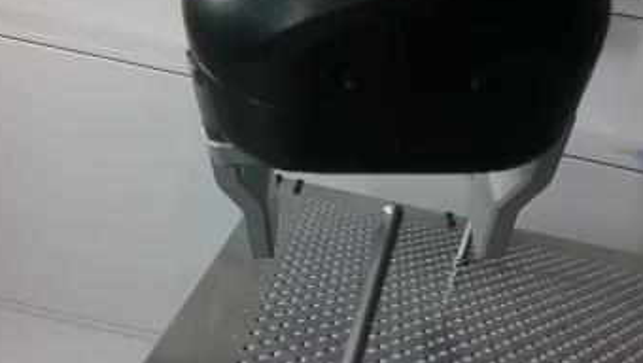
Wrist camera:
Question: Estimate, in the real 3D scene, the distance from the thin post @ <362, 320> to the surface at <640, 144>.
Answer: about 1.312m

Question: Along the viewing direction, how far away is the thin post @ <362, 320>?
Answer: about 0.318m

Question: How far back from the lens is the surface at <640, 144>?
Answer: about 1.384m

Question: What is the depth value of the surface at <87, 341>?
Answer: about 1.418m

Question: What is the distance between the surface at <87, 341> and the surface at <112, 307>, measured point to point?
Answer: about 0.098m

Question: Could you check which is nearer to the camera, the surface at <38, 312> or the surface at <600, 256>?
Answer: the surface at <600, 256>

